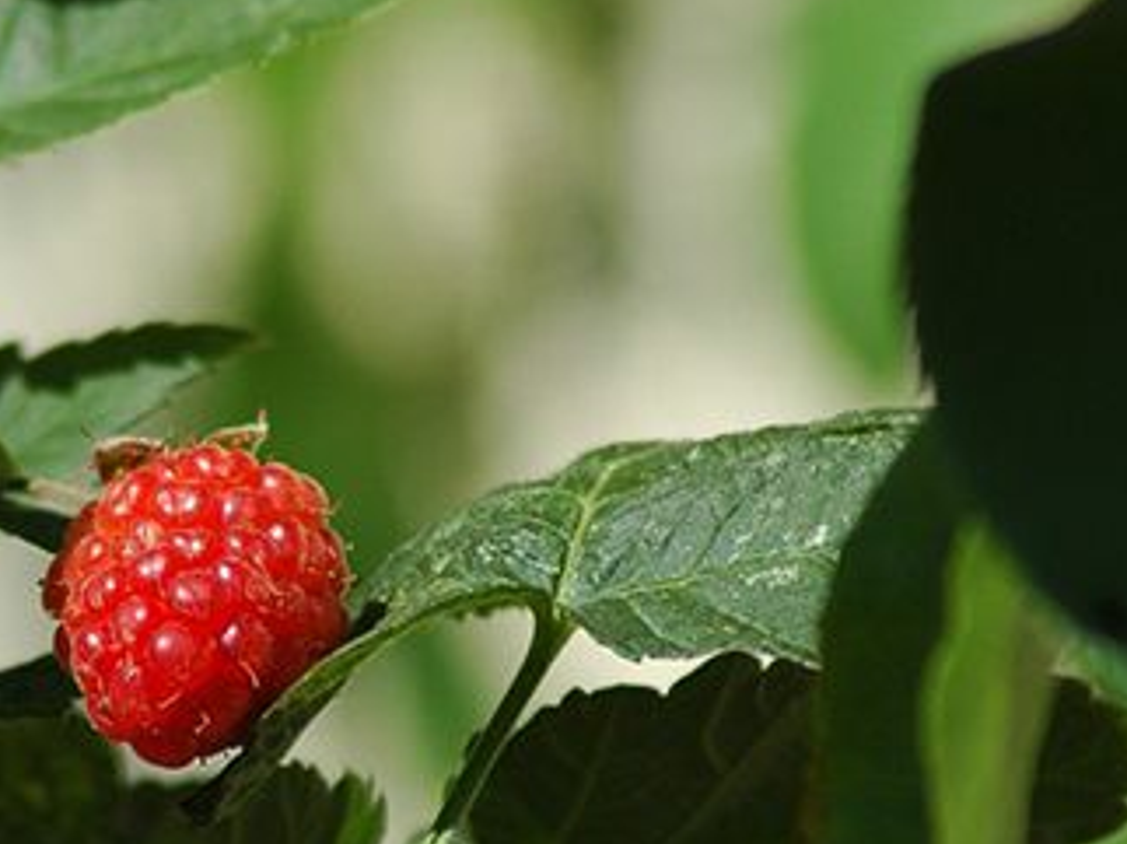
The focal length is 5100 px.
need width of the raspberry at x=194, y=597
Answer in cm. Digits only.

1.9

Work out how far the raspberry at x=194, y=597 is from the camera's viewpoint. Answer in cm. Digits only.

29.0

